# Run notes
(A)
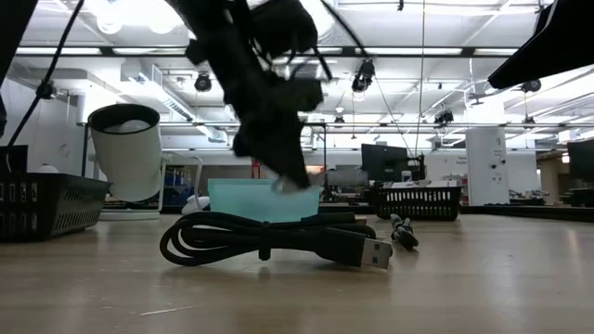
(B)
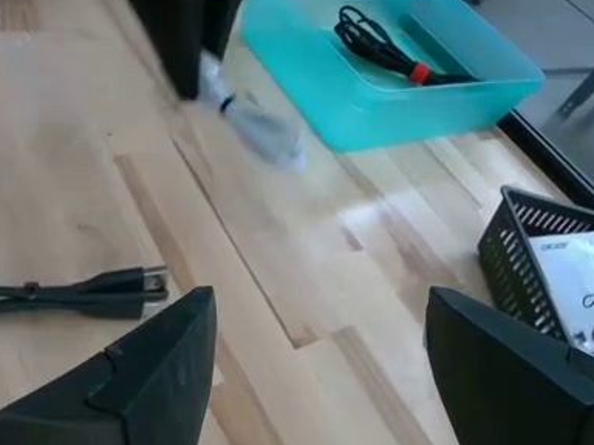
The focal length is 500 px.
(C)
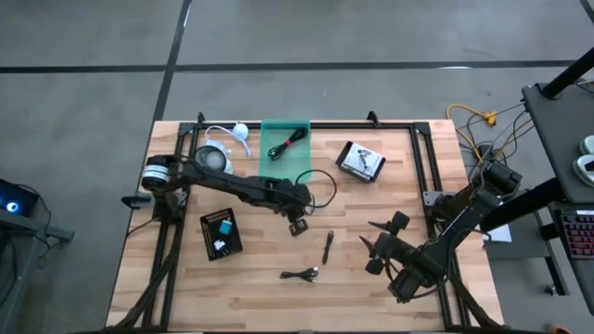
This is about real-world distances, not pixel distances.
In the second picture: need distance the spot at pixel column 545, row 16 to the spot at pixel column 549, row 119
1.492 meters
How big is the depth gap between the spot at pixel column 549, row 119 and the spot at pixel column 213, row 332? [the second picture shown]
2.677 meters
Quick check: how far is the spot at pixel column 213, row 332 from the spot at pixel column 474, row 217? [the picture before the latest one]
0.354 meters
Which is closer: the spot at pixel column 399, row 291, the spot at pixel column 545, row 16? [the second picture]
the spot at pixel column 399, row 291
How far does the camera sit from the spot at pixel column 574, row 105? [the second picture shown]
2.940 meters
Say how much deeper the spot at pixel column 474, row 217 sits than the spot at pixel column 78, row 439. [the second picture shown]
0.368 meters
